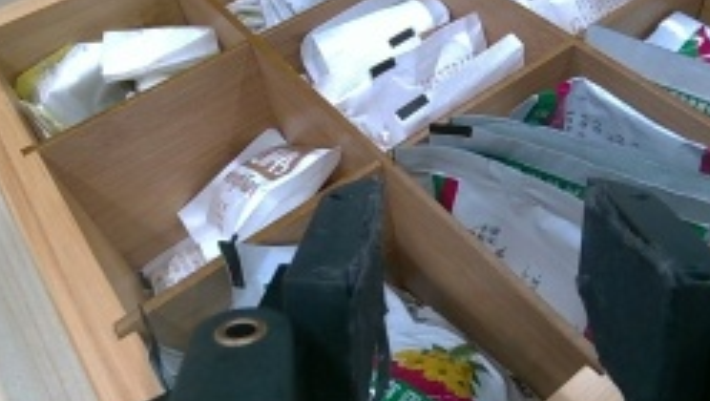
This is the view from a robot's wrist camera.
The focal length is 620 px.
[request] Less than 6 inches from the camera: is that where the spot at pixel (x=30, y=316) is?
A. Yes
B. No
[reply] B
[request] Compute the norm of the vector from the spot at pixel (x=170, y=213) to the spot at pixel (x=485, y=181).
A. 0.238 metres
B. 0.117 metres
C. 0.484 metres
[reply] B
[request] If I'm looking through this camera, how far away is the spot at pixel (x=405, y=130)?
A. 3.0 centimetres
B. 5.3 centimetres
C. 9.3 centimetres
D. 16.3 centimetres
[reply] D
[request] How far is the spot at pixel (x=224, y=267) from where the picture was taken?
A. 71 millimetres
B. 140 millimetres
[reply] B
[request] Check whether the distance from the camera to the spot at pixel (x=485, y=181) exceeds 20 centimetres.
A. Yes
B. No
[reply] B
